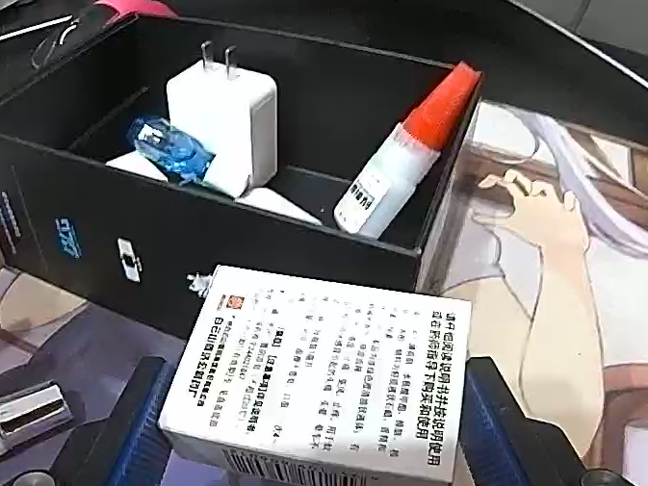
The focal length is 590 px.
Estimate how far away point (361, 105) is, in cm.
25.5
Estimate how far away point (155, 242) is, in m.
0.180
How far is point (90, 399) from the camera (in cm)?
19.0
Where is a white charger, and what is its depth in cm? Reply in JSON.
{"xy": [228, 105], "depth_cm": 24.2}
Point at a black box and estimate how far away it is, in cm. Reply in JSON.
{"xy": [62, 213], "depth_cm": 19.2}
